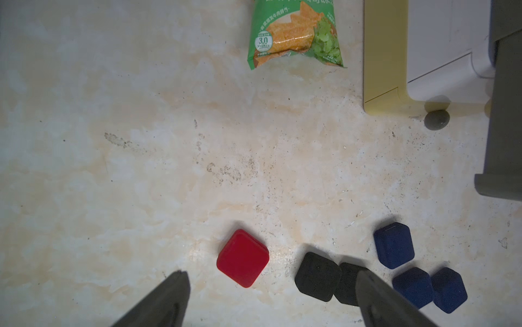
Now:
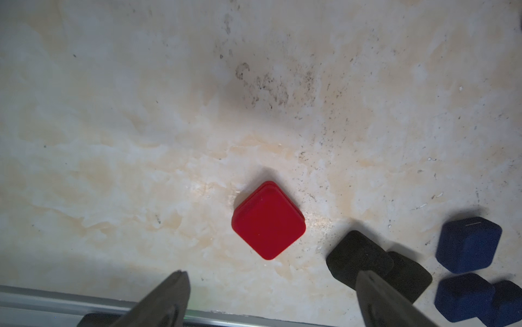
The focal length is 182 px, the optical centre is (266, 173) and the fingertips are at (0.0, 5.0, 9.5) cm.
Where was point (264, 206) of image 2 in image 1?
[237, 247]
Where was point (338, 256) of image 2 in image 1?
[300, 275]
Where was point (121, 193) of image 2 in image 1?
[138, 260]
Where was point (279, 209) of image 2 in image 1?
[247, 247]
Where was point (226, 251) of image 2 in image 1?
[217, 290]
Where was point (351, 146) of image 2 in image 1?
[288, 195]
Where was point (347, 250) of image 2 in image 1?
[305, 269]
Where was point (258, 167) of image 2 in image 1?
[230, 221]
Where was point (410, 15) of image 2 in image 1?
[299, 119]
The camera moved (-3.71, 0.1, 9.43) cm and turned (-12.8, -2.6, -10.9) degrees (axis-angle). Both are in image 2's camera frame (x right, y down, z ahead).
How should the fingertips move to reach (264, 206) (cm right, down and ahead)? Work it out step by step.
Same point in image 1: (237, 247)
Lens distortion: small
Corrected for the turn = (237, 247) rotated by (12.8, 2.6, 10.9) degrees = (238, 197)
Disparity in x = 238 − 264 = -26 px
Pixels from centre = 238 − 266 = -28 px
Depth = (focal length × move right − pixels from centre × move ahead) ÷ disparity = (182 × (-3.71) − (-28) × 9.43) ÷ (-26) = (-675.22 − (-264.04)) ÷ (-26) = -411.18 ÷ (-26) = 15.8 cm
Right of the camera ≈ -0.2 cm
Down from the camera ≈ 2.7 cm
From the fingertips = (right, down, depth) − fingertips = (-0.2, 2.7, 15.8) − (0.0, 5.0, 9.5) = (-0.2, -2.3, 6.3) cm
Between the fingers? no
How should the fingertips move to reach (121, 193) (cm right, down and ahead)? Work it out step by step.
Same point in image 1: (138, 260)
Lens distortion: small
Corrected for the turn = (138, 260) rotated by (12.8, 2.6, 10.9) degrees = (148, 191)
Disparity in x = 148 − 121 = 27 px
Pixels from centre = 148 − 266 = -118 px
Depth = (focal length × move right − pixels from centre × move ahead) ÷ disparity = (182 × (-3.71) − (-118) × 9.43) ÷ 27 = (-675.22 − (-1112.74)) ÷ 27 = 437.52 ÷ 27 = 16.2 cm
Right of the camera ≈ -13.0 cm
Down from the camera ≈ 1.6 cm
From the fingertips = (right, down, depth) − fingertips = (-13.0, 1.6, 16.2) − (0.0, 5.0, 9.5) = (-13.0, -3.4, 6.7) cm
Between the fingers? no
